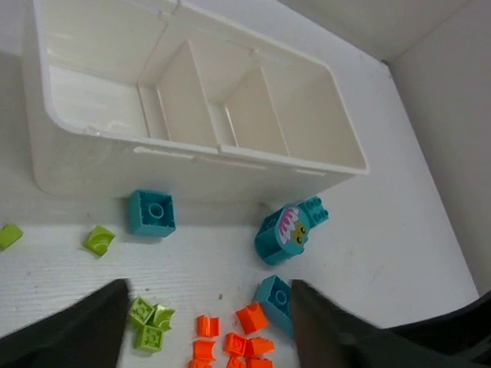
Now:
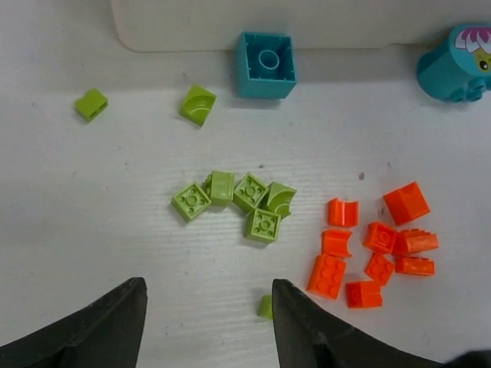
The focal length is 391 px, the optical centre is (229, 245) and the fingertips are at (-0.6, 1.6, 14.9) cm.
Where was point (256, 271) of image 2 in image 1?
out of view
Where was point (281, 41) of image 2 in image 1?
[165, 198]
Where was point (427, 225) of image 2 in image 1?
[266, 334]
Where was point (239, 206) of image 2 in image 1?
[130, 323]
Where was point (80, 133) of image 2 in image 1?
out of view
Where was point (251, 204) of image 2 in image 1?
[141, 322]
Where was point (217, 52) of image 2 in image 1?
[115, 199]
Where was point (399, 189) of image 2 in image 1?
[247, 307]
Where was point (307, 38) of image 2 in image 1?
[182, 196]
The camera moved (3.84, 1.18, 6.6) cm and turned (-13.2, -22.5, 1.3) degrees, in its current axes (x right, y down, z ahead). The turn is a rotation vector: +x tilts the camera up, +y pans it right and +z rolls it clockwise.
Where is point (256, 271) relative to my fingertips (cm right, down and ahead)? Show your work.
Same point in image 1: out of view, so can't triangulate
Estimated depth ≈ 23.0 cm
Right of the camera = (x − centre x) × depth / focal length = (256 − 229) × 23.0 / 391 = 1.6 cm
Down from the camera = (y − centre y) × depth / focal length = (271 − 245) × 23.0 / 391 = 1.5 cm
From the fingertips = (right, down, depth) − fingertips = (1.6, 1.5, 23.0) − (-0.6, 1.6, 14.9) = (2.2, -0.1, 8.1) cm
Between the fingers? no
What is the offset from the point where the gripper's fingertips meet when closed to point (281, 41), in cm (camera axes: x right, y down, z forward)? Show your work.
Same point in image 1: (165, 198)
Lens distortion: small
Corrected for the turn = (165, 198) rotated by (13.2, 22.5, -1.3) degrees = (320, 100)
Shift in y = 100 − 41 = 59 px
Pixels from centre = 100 − 245 = -145 px
Depth = (focal length × move down − pixels from centre × move ahead) / shift = (391 × 1.18 − (-145) × 6.6) / 59 = (461.38 − (-957)) / 59 = 1418.38 / 59 = 24.0 cm
Right of the camera = (x − centre x) × depth / focal length = (281 − 229) × 24.0 / 391 = 3.2 cm
Down from the camera = (y − centre y) × depth / focal length = (41 − 245) × 24.0 / 391 = -12.5 cm
From the fingertips = (right, down, depth) − fingertips = (3.2, -12.5, 24.0) − (-0.6, 1.6, 14.9) = (3.8, -14.1, 9.1) cm
Between the fingers? no
